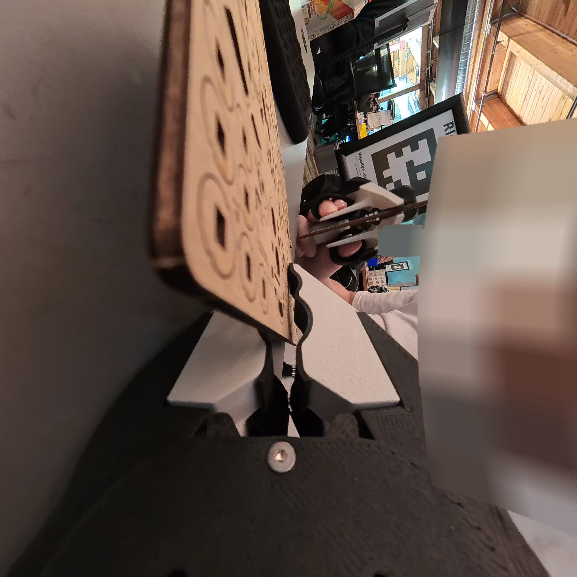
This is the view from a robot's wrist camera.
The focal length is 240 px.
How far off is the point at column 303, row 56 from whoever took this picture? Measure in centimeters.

Approx. 42.5 centimetres

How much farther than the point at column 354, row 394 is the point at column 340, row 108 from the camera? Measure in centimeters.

Approx. 333.8 centimetres

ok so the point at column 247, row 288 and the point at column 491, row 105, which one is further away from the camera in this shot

The point at column 491, row 105

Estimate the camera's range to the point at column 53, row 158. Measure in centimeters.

Approx. 6.3 centimetres

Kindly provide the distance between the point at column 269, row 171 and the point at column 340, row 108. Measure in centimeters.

Approx. 419.4 centimetres

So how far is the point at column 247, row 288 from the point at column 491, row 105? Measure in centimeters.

Approx. 725.1 centimetres

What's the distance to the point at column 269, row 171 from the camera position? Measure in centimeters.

Approx. 10.2 centimetres

